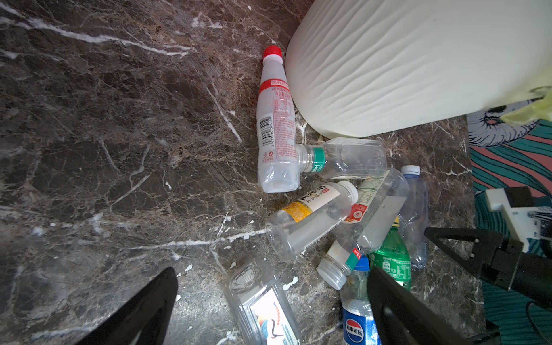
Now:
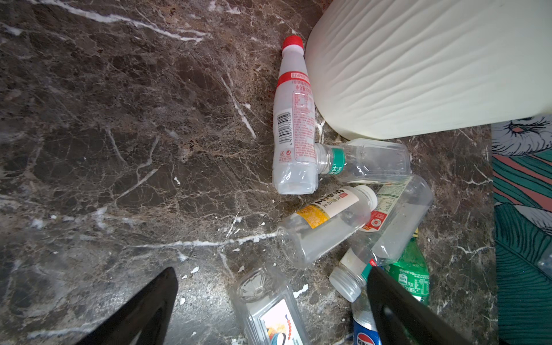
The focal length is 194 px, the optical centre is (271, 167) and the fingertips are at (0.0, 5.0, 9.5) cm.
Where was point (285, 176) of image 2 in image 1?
[268, 176]
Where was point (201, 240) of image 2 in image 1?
[193, 239]
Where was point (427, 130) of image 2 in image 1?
[398, 126]
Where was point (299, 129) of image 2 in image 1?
[280, 132]
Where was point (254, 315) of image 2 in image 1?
[244, 303]
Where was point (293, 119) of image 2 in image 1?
[274, 123]
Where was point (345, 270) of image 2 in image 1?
[332, 261]
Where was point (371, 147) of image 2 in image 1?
[349, 144]
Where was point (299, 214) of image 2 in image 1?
[285, 210]
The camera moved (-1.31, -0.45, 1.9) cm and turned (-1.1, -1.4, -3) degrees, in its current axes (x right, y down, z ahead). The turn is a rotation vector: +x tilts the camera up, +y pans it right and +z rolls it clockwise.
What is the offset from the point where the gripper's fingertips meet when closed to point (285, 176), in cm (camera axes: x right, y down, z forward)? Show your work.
Same point in image 1: (268, 176)
Lens distortion: small, but non-square pixels can throw off triangulation
Depth by eye ≈ 21.7 cm
Right of the camera = (x - centre x) · depth / focal length = (285 - 271) · 21.7 / 194 = 1.6 cm
Down from the camera = (y - centre y) · depth / focal length = (176 - 167) · 21.7 / 194 = 1.0 cm
Offset = (right, down, depth) - fingertips = (1.6, 1.0, 21.7) - (0.0, 5.0, 9.5) = (1.6, -4.0, 12.2) cm
Would closing now pinch that exact spot? no
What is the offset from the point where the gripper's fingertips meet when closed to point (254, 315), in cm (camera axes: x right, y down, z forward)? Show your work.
Same point in image 1: (244, 303)
Lens distortion: small
Corrected for the turn = (244, 303) rotated by (1.1, 1.4, 3) degrees = (242, 296)
Shift in y = 296 - 315 = -19 px
Pixels from centre = 296 - 167 = 129 px
Depth = (focal length · move down - pixels from centre · move ahead) / shift = (194 · (-0.45) - 129 · 1.9) / (-19) = (-87.3 - 245.1) / (-19) = -332.4 / (-19) = 17.5 cm
Right of the camera ≈ -1.5 cm
Down from the camera ≈ 12.5 cm
Offset = (right, down, depth) - fingertips = (-1.5, 12.5, 17.5) - (0.0, 5.0, 9.5) = (-1.5, 7.5, 8.0) cm
Would closing now pinch that exact spot? no
